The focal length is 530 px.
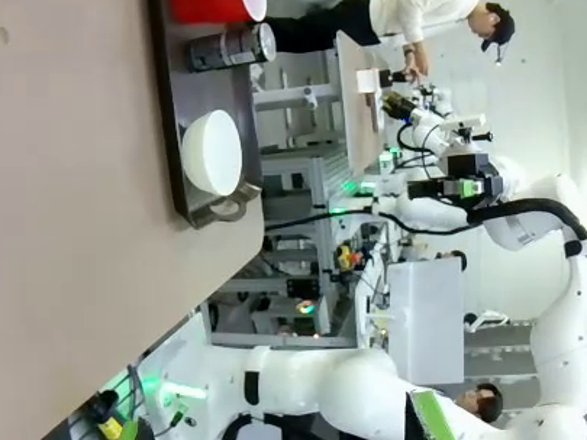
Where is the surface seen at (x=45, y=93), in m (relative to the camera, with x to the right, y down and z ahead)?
(-0.231, -0.120, 0.446)

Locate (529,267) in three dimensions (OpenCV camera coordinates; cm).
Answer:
(214.7, 41.8, 444.4)

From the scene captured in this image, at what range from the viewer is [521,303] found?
4.557 metres

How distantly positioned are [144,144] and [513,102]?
4.419 metres

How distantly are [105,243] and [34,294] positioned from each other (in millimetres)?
120

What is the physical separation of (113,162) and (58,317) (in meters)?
0.185

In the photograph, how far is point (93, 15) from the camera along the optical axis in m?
0.511

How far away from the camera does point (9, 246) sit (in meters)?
0.402

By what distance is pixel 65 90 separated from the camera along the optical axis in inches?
18.71

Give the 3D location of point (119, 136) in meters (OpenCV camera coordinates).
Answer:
(-0.194, -0.094, 0.562)

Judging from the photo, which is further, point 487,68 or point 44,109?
point 487,68

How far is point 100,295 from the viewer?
0.522 m

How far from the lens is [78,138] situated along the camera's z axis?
1.621 ft

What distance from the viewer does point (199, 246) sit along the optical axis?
29.19 inches

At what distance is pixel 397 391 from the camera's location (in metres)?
0.778

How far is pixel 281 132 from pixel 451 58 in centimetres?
192.0

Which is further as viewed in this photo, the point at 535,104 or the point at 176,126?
the point at 535,104

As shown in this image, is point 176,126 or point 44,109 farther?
point 176,126

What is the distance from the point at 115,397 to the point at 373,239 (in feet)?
7.293

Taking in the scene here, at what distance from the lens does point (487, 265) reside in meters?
4.458

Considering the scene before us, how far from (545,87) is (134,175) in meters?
4.580

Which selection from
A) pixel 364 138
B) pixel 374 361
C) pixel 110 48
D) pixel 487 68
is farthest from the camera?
pixel 487 68

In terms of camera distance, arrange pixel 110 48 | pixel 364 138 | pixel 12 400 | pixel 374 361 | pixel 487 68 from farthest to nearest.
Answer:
pixel 487 68
pixel 364 138
pixel 374 361
pixel 110 48
pixel 12 400
